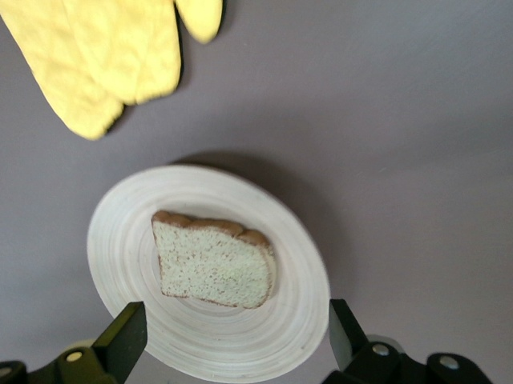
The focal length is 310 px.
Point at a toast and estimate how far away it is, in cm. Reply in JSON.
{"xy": [212, 262], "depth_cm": 35.6}
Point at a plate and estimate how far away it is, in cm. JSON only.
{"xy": [120, 240], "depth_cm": 37.0}
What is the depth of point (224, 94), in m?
0.316
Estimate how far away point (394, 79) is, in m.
0.275
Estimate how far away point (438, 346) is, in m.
0.363
